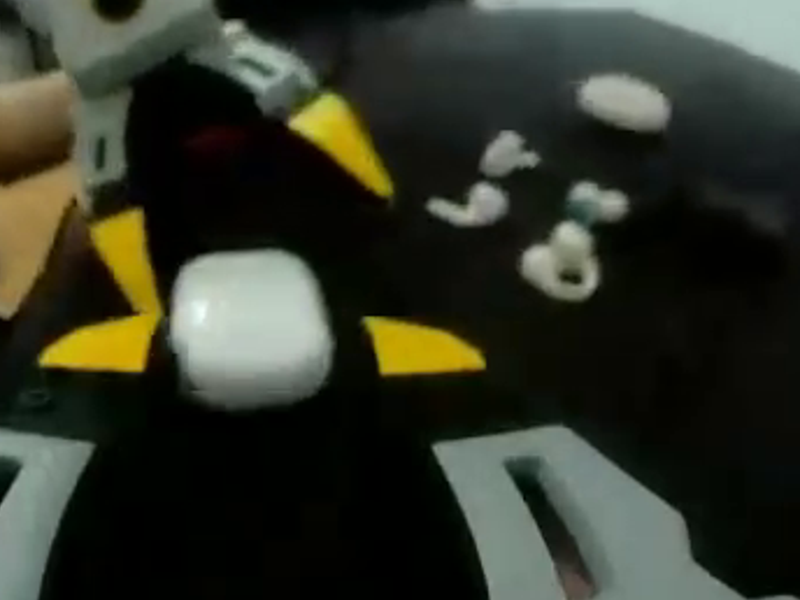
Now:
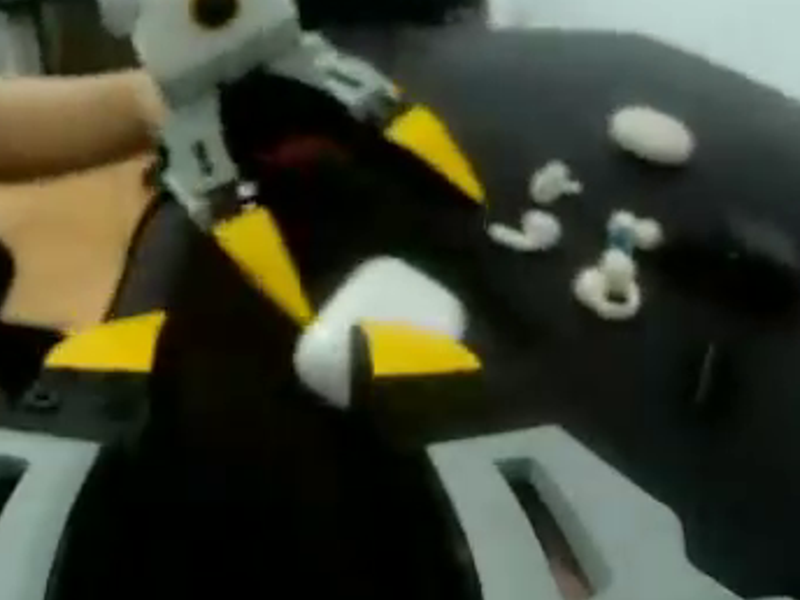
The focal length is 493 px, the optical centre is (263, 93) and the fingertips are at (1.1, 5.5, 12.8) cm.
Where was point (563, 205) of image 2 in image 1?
[516, 179]
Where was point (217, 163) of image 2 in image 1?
[111, 159]
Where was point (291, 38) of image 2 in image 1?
[209, 28]
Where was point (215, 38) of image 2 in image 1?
[120, 31]
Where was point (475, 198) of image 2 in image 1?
[375, 187]
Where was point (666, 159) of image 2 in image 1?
[640, 128]
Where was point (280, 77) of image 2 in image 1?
[199, 67]
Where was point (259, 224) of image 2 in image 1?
[132, 220]
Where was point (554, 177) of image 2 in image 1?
[508, 150]
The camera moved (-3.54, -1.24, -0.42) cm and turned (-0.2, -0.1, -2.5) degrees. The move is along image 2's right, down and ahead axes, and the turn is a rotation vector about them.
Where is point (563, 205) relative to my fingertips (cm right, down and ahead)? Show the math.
Same point in image 1: (516, 179)
Lens distortion: too large to triangulate
Depth by eye ≈ 21.9 cm
Right of the camera ≈ 15.8 cm
Down from the camera ≈ 5.9 cm
From the fingertips = (right, down, depth) − fingertips = (15.8, 5.9, 21.9) − (1.1, 5.5, 12.8) = (14.7, 0.4, 9.1) cm
Between the fingers? no
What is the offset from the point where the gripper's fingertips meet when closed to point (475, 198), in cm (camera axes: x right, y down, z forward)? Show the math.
Same point in image 1: (375, 187)
Lens distortion: too large to triangulate
Depth by eye ≈ 16.6 cm
Right of the camera ≈ 7.8 cm
Down from the camera ≈ 3.9 cm
From the fingertips = (right, down, depth) − fingertips = (7.8, 3.9, 16.6) − (1.1, 5.5, 12.8) = (6.7, -1.6, 3.8) cm
Between the fingers? no
